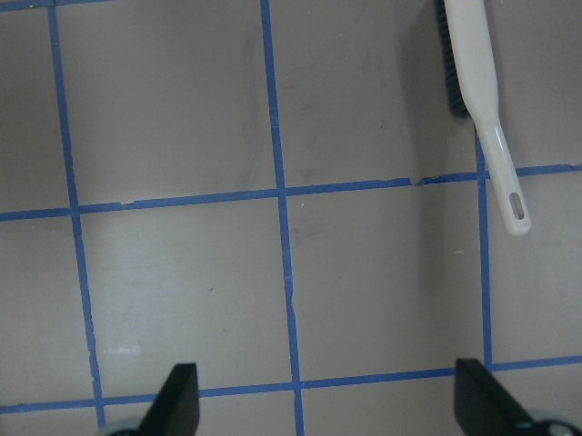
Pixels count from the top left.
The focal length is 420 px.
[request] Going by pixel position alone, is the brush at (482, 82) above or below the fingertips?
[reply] above
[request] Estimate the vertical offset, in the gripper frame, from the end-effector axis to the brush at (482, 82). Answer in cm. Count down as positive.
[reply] -17.5
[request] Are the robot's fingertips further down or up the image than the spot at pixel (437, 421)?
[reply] up
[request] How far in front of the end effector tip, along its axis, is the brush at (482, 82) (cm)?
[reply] 29.7
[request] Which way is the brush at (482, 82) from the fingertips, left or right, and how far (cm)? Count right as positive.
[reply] 18.6
